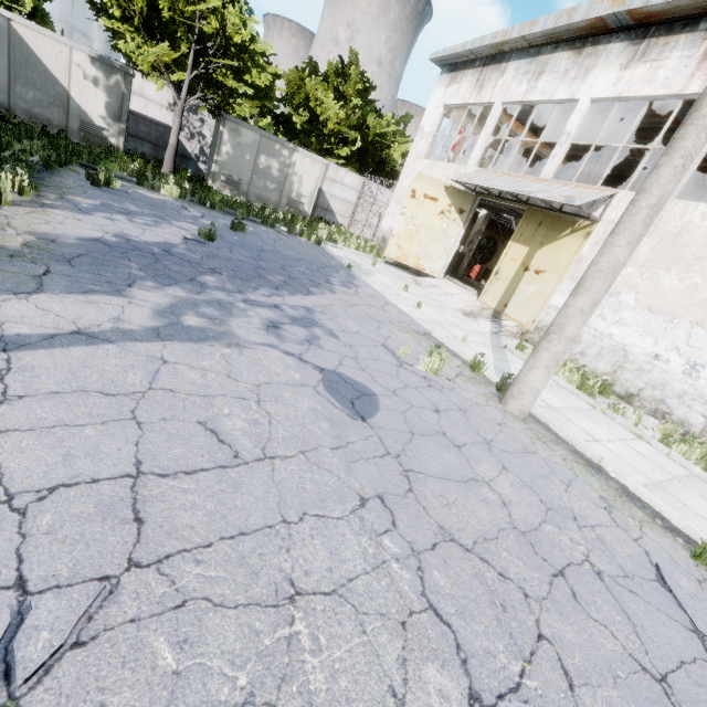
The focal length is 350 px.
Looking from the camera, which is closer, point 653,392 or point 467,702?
point 467,702

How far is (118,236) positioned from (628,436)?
11.0 m

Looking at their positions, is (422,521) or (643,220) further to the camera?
(643,220)

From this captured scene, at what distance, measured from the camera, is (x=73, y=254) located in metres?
5.28

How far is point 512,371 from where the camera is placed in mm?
8586

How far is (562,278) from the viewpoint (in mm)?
12047

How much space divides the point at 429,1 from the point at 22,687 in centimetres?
10684

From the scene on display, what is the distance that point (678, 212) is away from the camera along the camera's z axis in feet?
31.7

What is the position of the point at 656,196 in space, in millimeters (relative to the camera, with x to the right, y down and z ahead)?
(4115, -2136, 4797)

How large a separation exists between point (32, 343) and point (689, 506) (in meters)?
8.82

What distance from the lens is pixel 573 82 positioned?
12516 millimetres

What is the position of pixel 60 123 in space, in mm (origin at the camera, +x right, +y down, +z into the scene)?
(-11700, -9188, 14102)

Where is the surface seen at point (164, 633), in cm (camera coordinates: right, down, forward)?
(-95, 140, 177)

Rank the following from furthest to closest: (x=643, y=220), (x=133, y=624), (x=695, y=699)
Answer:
(x=643, y=220), (x=695, y=699), (x=133, y=624)

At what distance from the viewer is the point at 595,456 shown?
5.59m

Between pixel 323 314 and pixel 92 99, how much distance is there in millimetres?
15283

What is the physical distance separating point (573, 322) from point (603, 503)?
2.60 metres

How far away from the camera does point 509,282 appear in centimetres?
1373

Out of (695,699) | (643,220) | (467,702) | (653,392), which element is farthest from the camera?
(653,392)

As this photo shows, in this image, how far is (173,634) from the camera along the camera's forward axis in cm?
178

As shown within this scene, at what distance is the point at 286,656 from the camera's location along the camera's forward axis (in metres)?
1.88

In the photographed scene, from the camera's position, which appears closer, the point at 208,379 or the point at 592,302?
the point at 208,379

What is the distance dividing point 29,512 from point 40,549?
0.27 m
